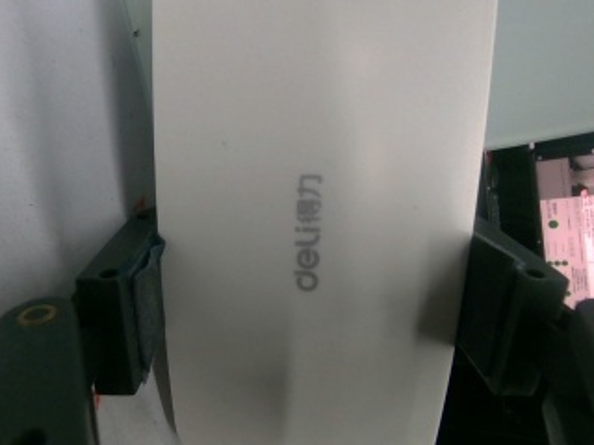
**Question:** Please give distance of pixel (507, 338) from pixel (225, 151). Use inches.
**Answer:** 2.5

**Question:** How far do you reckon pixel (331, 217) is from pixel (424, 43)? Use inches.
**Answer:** 1.5

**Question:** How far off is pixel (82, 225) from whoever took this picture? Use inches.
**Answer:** 3.0

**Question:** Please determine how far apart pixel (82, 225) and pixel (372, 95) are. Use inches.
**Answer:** 2.4

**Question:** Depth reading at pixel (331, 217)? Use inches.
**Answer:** 3.3

